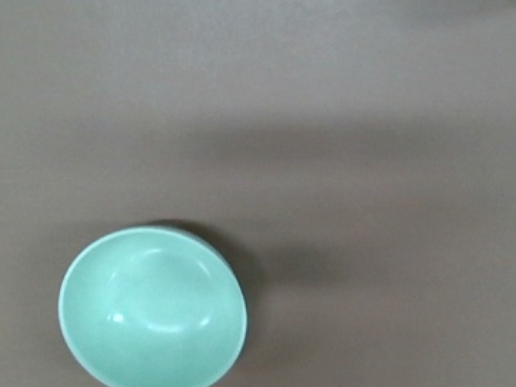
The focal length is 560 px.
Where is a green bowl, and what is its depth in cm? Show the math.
Pixel: (150, 302)
Edge pixels: (59, 312), (245, 312)
Span in the image = 245 - 59 = 186 px
Physical span: about 13.5 cm
Distance from the camera = focal length * physical span / span in the image = 560 * 13.5 / 186 = 40.6 cm
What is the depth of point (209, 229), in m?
0.430
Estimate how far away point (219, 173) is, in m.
0.415
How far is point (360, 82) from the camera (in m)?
0.391
